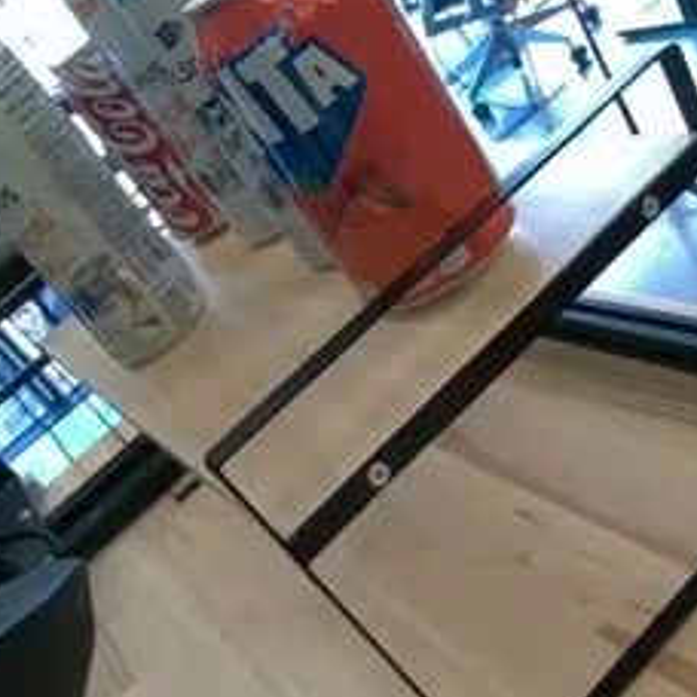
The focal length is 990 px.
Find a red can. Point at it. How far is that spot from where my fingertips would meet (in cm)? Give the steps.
Where the fingertips would meet: at (479, 611), depth ≈ 10.9 cm
Red can: at (310, 47), depth ≈ 29.4 cm
Ahead = object depth - fingertip depth = 29.4 - 10.9 = 18.5 cm
Right of the fingertips ≈ -3.2 cm
Down from the fingertips ≈ -13.6 cm
Straight-line distance = √(ahead² + right² + down²) = √(18.5² + (-3.2)² + (-13.6)²) = 23.2 cm
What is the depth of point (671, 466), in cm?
45.1
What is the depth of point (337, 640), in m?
0.488
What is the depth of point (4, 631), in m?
0.085
